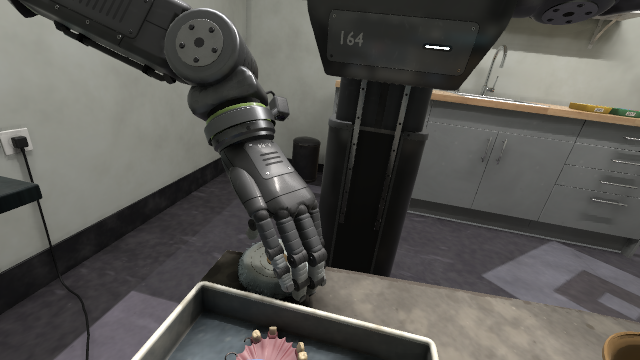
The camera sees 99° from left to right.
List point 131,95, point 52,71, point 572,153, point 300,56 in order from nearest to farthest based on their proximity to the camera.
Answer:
point 52,71 < point 131,95 < point 572,153 < point 300,56

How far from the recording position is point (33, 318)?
3.388ft

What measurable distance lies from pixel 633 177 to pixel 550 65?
95.2 cm

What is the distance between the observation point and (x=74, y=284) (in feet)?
3.919

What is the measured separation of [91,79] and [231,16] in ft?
4.366

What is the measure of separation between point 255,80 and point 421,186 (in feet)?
6.432

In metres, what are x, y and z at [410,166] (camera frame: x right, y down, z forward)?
(0.204, -0.030, 0.619)

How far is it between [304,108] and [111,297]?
198.5cm

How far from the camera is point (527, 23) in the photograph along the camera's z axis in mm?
2026

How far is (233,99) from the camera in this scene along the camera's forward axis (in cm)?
24.0

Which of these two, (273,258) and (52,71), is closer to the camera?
(273,258)

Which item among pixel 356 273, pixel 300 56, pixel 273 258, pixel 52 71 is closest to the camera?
pixel 273 258

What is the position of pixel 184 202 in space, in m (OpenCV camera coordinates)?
(-0.955, 0.159, 1.937)

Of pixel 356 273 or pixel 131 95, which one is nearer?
pixel 356 273

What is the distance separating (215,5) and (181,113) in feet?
2.745

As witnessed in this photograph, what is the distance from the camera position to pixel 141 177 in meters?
1.584

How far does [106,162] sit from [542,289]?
237.6 cm

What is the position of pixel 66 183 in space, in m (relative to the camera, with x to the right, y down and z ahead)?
(-1.094, 0.015, 1.187)

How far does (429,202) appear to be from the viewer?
212.2 centimetres

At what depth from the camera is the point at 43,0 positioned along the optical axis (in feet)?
0.816

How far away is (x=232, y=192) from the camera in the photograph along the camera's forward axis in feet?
7.082

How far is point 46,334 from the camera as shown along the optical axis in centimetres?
98.3

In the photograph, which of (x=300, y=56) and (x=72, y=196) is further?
(x=300, y=56)
